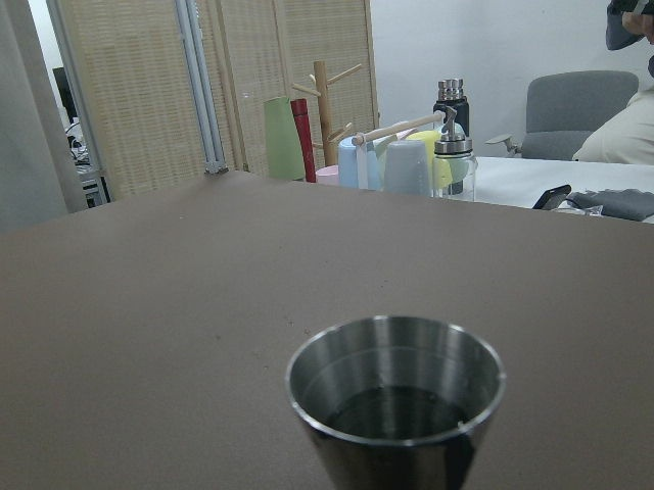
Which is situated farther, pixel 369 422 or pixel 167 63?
pixel 167 63

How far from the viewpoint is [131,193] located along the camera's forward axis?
1.394 meters

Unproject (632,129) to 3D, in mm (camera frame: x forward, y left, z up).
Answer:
(1122, -722, 282)

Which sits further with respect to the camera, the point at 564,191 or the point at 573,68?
the point at 573,68

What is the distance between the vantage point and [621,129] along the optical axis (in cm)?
113.1

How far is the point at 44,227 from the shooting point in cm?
71.2

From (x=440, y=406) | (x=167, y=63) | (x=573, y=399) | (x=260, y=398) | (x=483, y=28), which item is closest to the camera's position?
(x=440, y=406)

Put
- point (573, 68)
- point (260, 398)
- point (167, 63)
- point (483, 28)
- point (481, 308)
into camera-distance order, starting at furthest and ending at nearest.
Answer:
point (483, 28), point (573, 68), point (167, 63), point (481, 308), point (260, 398)

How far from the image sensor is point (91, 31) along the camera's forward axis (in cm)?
124.5

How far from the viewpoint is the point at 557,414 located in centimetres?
24.2

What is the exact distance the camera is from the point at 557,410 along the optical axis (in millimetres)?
245

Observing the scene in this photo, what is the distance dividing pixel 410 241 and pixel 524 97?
209.0 cm

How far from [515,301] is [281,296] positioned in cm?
18.6

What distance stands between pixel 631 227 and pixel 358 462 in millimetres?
462

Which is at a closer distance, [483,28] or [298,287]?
[298,287]

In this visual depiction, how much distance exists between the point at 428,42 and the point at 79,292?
244.4cm

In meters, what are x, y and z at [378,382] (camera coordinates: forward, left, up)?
(0.128, -0.014, -0.036)

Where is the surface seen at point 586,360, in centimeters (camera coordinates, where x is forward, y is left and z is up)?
(27.9, -15.2, -6.7)

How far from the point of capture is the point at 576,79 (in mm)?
1970

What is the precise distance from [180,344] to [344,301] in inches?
5.09

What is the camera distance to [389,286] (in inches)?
15.73

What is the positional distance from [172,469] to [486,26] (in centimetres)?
249.2

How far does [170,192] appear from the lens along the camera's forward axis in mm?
839
